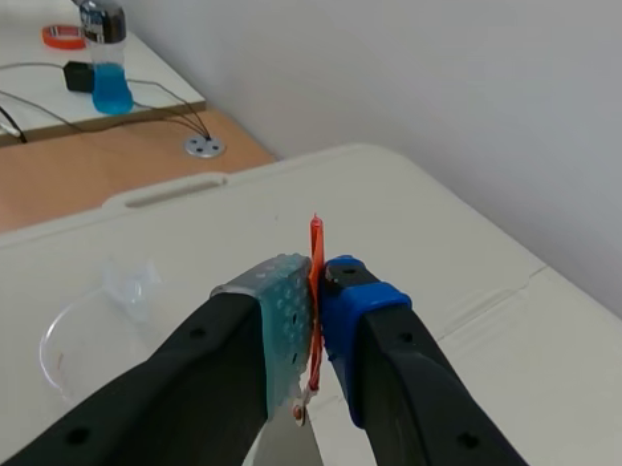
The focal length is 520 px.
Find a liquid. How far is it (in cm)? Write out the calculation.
Location: (113, 96)
Edges: (113, 64), (113, 114)
Span in the image = 114 - 64 = 50 px
Actual span ≈ 9.2 cm
Depth = focal length · actual span / span in the image = 520 · 9.2 / 50 = 95.7 cm
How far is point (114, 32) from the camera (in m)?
0.878
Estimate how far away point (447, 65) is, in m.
0.641
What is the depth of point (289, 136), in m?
0.935
